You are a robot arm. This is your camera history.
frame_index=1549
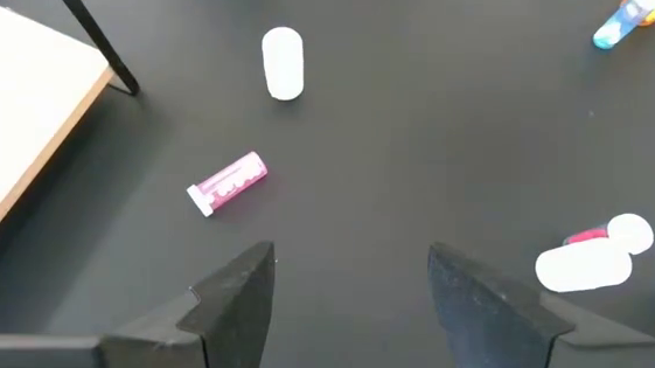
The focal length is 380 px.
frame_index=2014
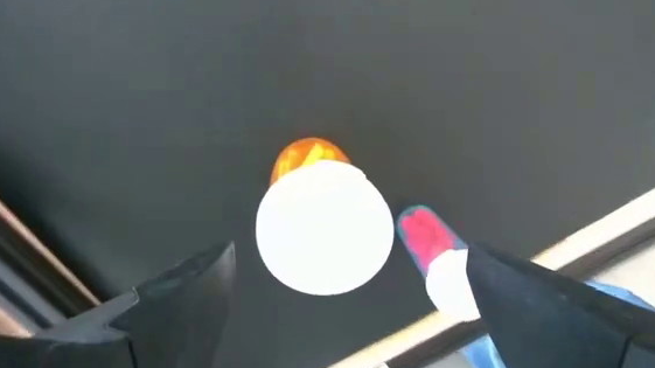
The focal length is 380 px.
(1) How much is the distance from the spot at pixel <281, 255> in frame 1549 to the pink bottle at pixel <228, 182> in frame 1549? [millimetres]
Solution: 73 mm
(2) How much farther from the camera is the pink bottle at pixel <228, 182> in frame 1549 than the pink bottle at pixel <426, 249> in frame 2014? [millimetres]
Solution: 143 mm
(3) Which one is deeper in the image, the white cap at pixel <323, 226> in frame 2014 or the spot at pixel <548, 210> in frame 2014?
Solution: the spot at pixel <548, 210> in frame 2014
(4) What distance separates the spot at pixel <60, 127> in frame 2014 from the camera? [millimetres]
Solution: 164 mm
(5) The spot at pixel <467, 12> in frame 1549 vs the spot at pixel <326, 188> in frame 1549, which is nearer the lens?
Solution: the spot at pixel <326, 188> in frame 1549
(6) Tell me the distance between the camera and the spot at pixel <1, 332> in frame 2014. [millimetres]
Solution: 170 mm
